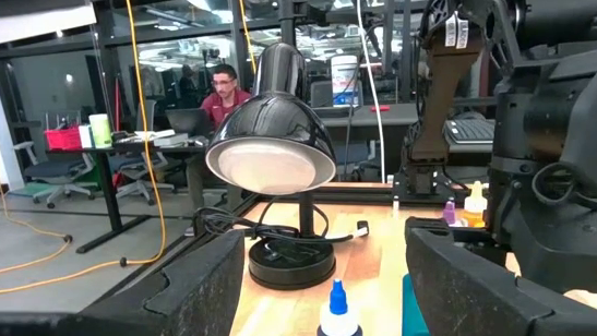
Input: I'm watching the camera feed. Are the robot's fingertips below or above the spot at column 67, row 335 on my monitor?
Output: above
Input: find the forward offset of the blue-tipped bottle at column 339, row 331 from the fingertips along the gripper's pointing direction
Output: ~0.107 m
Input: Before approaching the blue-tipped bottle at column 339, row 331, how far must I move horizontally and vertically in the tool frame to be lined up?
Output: 0.021 m right, 0.134 m down
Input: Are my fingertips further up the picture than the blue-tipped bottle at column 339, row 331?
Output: yes
